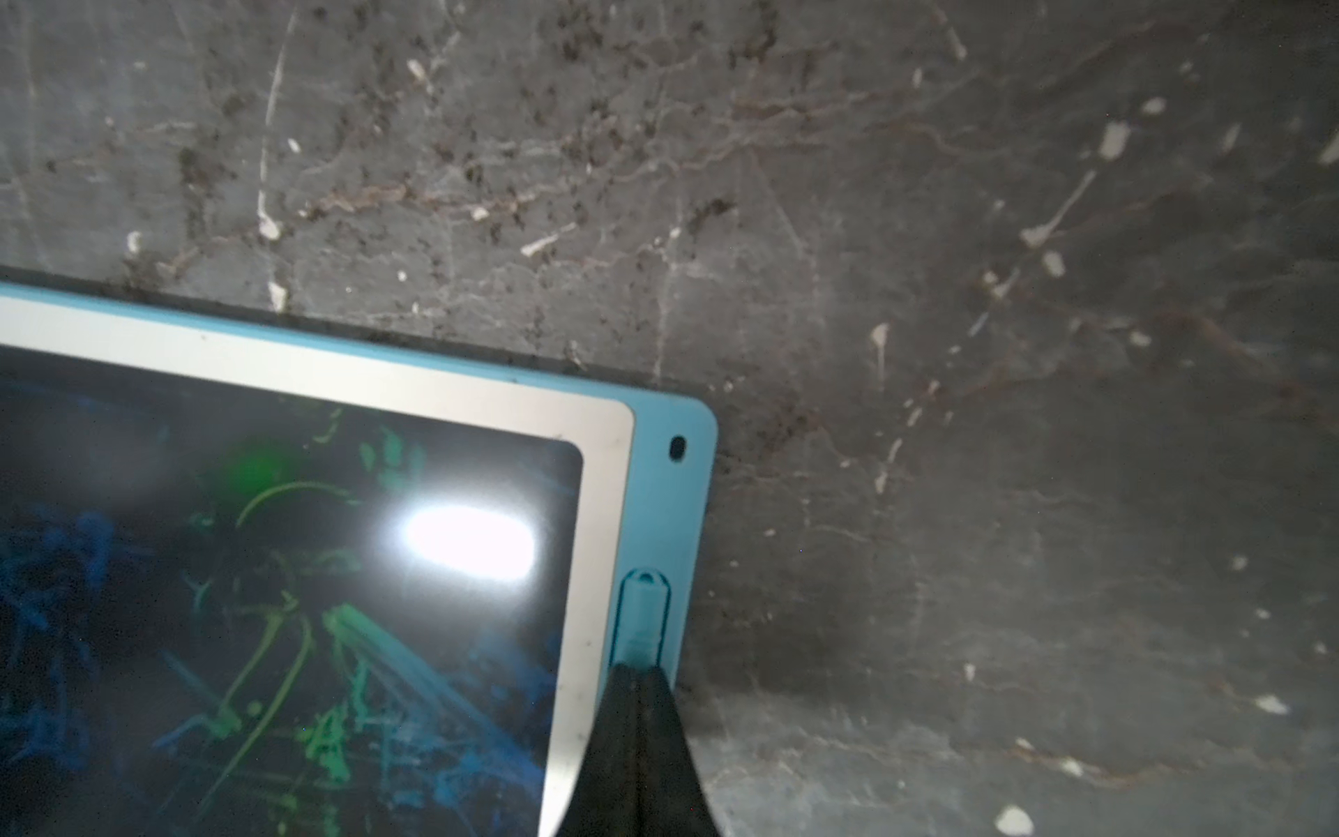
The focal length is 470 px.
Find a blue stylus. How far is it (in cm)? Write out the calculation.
Position in the image: (641, 611)
Edges: (616, 615), (666, 623)
Apparent span = √((666 − 616)² + (623 − 615)²) = 51 px
Physical span ≈ 1.0 cm
Distance from the camera = focal length × physical span / apparent span = 470 × 1.0 / 51 = 9.2 cm
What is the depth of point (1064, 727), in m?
0.099
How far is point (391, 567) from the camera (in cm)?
9.7
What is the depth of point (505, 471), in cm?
9.2
